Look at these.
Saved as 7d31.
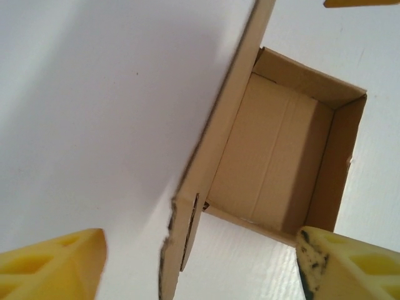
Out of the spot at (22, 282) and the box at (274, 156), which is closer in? the spot at (22, 282)
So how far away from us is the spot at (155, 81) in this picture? roughly 24.6 centimetres
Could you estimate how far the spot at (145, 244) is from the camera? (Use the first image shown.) roughly 21.7 centimetres
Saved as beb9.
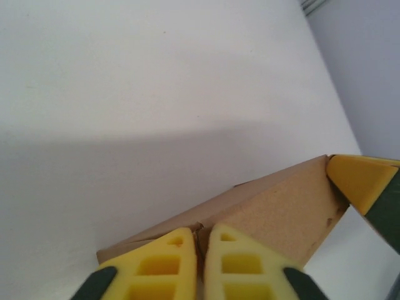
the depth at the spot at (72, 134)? roughly 16.2 centimetres
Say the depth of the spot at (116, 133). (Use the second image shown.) roughly 18.2 centimetres
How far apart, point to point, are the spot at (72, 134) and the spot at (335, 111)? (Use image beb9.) roughly 52.4 centimetres
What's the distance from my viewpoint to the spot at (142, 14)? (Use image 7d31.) roughly 25.8 centimetres
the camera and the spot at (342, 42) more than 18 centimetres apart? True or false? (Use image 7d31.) true
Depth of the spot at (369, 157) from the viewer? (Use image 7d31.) roughly 25.7 centimetres
